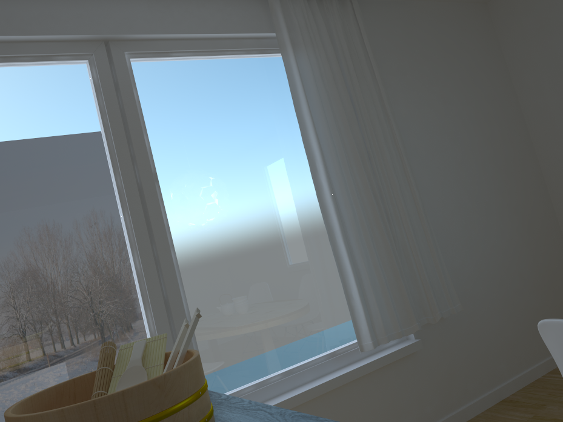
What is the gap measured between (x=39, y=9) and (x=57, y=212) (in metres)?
0.94

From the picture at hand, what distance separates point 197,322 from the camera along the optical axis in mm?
1270

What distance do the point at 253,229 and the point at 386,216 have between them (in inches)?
30.9

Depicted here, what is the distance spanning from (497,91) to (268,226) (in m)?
2.28

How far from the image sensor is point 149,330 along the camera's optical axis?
8.15 ft

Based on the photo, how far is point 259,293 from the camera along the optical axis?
2820 millimetres

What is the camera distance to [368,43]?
3.35m

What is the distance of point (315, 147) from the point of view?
300cm

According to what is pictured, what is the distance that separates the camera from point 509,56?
13.6 feet

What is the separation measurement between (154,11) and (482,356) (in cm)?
281

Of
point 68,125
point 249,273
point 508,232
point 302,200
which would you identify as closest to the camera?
point 68,125

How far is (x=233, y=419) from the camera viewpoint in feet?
3.55

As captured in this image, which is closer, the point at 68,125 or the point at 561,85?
the point at 68,125

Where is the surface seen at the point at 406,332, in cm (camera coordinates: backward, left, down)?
(-298, -68, 66)

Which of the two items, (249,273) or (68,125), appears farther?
(249,273)

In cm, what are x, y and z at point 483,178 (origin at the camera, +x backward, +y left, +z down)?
(-376, -141, -23)

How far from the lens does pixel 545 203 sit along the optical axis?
13.3ft

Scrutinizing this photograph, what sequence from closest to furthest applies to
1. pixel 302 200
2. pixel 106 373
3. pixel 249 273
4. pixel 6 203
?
pixel 106 373, pixel 6 203, pixel 249 273, pixel 302 200

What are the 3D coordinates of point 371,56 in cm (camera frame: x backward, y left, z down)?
(-334, -57, -98)

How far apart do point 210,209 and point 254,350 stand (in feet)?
2.44

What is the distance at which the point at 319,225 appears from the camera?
3095 millimetres

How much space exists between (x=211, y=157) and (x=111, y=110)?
0.57 metres

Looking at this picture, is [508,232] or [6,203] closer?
[6,203]
